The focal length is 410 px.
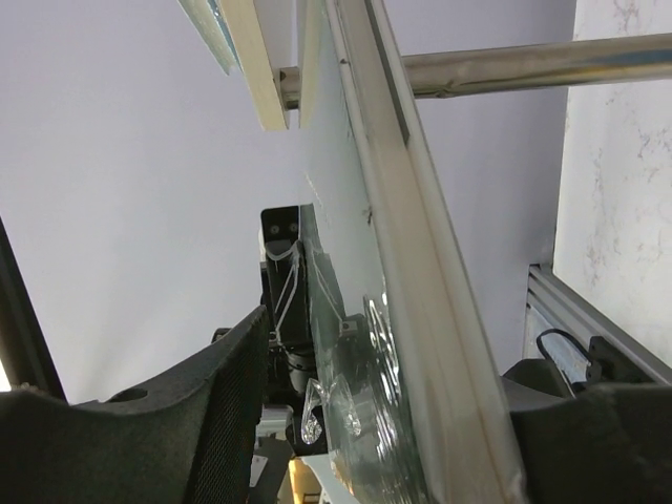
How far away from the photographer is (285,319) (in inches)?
11.15

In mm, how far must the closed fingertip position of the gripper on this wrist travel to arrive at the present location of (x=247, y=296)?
624

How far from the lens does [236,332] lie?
0.379ft

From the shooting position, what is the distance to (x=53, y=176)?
0.689 metres

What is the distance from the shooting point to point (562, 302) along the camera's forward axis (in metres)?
0.599

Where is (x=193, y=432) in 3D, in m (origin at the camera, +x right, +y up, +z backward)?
(-0.023, -0.029, -0.065)

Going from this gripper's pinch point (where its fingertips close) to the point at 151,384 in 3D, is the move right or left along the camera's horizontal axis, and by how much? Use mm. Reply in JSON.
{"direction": "left", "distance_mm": 33}

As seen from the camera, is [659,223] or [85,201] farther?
[85,201]

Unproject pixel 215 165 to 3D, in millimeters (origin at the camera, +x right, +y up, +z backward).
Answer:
(-195, 144, -674)

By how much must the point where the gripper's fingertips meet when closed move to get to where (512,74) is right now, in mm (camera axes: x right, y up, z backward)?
(103, 122, -81)

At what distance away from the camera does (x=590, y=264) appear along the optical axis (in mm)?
525

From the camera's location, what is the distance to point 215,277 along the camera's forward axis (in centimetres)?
74.0

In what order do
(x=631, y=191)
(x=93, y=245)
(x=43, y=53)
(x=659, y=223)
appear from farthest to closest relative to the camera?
(x=93, y=245) → (x=43, y=53) → (x=631, y=191) → (x=659, y=223)

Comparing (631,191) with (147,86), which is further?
(147,86)

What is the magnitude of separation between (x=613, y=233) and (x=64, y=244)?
0.848 m

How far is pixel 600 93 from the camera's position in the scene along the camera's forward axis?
476mm

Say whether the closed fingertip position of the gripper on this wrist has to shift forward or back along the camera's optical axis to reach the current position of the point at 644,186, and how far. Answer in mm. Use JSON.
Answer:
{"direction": "forward", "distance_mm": 267}

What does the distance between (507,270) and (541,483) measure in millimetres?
727

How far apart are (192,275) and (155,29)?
0.399 metres

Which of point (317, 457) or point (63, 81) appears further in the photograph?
point (63, 81)

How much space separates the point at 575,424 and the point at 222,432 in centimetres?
6.5

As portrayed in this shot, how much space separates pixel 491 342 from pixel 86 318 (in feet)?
2.528

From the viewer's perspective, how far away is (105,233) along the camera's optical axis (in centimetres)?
72.0

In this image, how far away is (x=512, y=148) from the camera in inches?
25.56

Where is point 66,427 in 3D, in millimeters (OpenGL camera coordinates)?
(-27, -17, -40)

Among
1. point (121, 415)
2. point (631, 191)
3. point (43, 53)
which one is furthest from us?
point (43, 53)

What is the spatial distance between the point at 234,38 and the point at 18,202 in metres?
0.717
